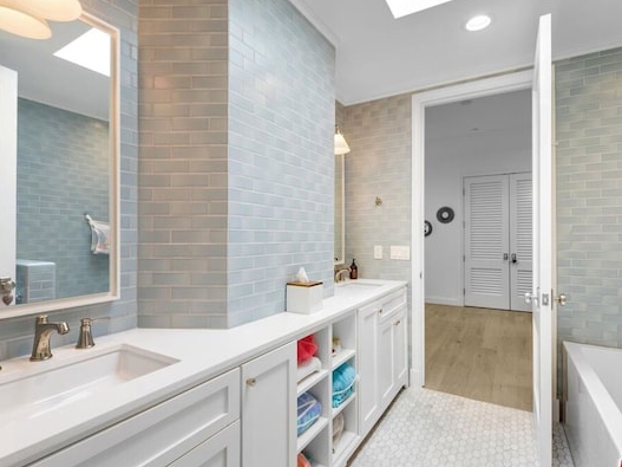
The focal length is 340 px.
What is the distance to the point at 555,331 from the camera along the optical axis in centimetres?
245

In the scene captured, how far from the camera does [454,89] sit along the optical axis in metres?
2.77

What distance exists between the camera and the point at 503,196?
18.0ft

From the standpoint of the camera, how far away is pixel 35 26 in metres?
1.10

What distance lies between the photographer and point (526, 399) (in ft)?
8.66

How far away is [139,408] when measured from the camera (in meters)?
0.80

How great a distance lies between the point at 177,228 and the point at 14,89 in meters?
0.69

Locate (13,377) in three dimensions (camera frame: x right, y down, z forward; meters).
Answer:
(-0.84, 0.41, 0.92)

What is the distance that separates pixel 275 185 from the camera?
171 cm

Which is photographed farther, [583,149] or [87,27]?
[583,149]

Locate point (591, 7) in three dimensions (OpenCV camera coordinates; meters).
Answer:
(1.58, -1.27, 2.01)

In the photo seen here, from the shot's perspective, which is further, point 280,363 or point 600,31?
point 600,31

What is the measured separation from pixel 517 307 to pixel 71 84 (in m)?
6.06

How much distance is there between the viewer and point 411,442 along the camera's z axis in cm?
208

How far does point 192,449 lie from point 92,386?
43 centimetres

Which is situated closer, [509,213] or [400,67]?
[400,67]

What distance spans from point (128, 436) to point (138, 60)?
1.41 m

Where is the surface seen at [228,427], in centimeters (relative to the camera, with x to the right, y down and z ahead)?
(-26, 61, 106)

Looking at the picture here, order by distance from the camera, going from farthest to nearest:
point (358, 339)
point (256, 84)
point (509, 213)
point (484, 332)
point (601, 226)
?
point (509, 213), point (484, 332), point (601, 226), point (358, 339), point (256, 84)

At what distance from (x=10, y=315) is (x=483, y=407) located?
2833 mm

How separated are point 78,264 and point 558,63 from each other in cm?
317

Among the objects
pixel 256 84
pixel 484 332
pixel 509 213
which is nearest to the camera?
pixel 256 84

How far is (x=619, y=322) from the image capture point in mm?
2323
